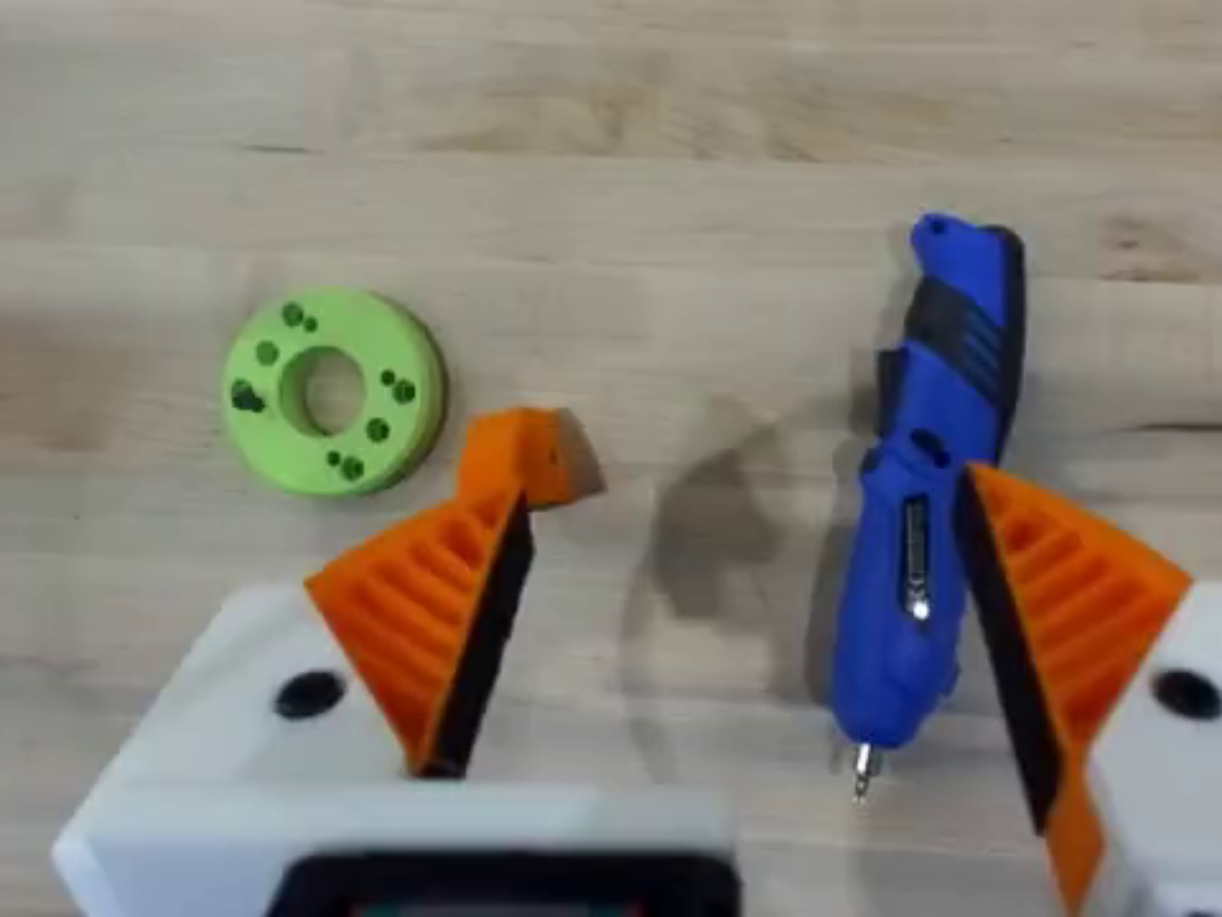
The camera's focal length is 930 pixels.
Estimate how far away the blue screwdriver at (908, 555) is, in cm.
35.4
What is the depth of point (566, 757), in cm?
39.2
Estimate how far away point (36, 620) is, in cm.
41.0
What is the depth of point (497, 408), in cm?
39.6
